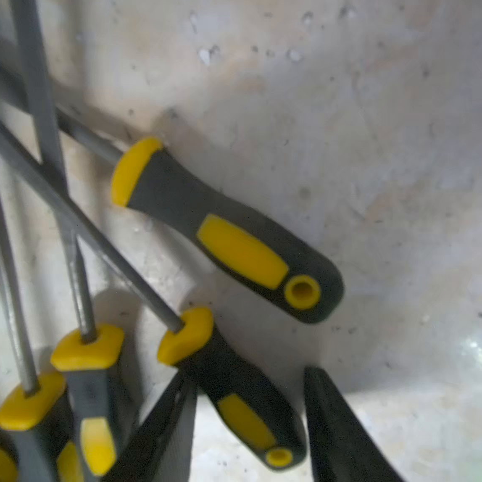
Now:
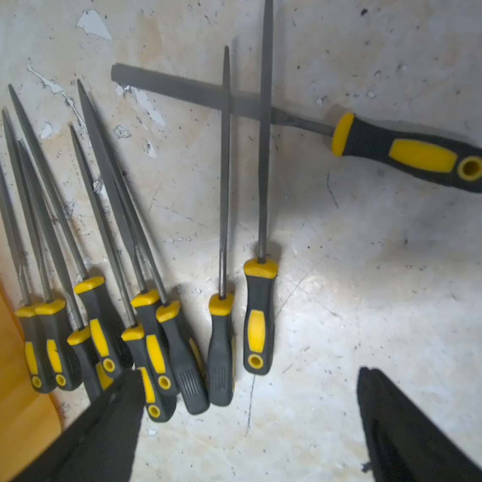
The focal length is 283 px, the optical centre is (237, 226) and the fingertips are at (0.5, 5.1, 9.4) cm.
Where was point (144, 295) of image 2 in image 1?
out of view
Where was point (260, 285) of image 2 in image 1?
[89, 381]
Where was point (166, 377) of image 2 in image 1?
out of view
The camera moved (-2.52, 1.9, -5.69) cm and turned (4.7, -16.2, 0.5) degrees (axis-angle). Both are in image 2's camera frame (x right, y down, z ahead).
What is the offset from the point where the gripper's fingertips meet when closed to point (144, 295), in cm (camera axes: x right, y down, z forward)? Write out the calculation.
Same point in image 1: out of view, so can't triangulate
Depth by eye ≈ 16.4 cm
Right of the camera ≈ -5.4 cm
Down from the camera ≈ 3.7 cm
From the fingertips = (right, down, depth) − fingertips = (-5.4, 3.7, 16.4) − (0.5, 5.1, 9.4) = (-5.9, -1.4, 7.0) cm
Would closing now pinch that exact spot? no
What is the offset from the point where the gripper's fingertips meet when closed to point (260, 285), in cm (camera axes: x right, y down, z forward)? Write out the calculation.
Same point in image 1: (89, 381)
Lens distortion: small
Without the rotation = (89, 381) rotated by (-4.7, 16.2, -0.5) degrees = (177, 396)
Shift in y = 396 − 285 = 111 px
Pixels from centre = 396 − 226 = 170 px
Depth = (focal length × move down − pixels from centre × move ahead) ÷ shift = (283 × 1.9 − 170 × (-5.69)) ÷ 111 = (537.7 − (-967.3)) ÷ 111 = 1505 ÷ 111 = 13.6 cm
Right of the camera ≈ 1.1 cm
Down from the camera ≈ 2.6 cm
From the fingertips = (right, down, depth) − fingertips = (1.1, 2.6, 13.6) − (0.5, 5.1, 9.4) = (0.6, -2.5, 4.2) cm
Would closing now pinch that exact spot? no
